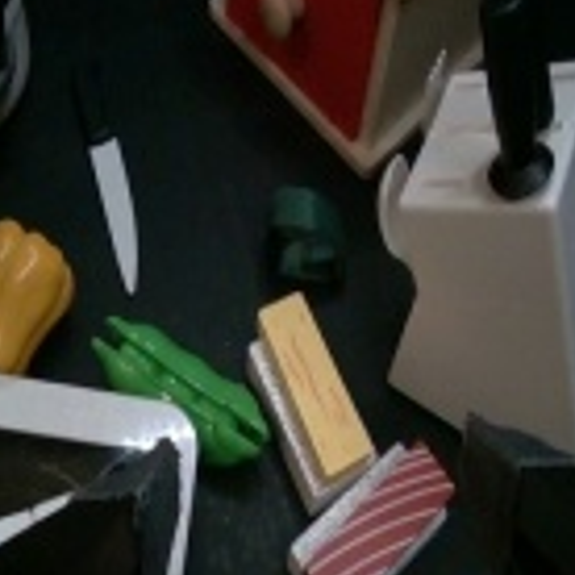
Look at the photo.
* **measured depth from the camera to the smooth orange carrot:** smooth orange carrot not found
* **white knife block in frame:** yes
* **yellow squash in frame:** yes
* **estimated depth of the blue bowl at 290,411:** not in this picture
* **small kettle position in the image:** not in the image
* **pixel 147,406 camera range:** 31.4 cm
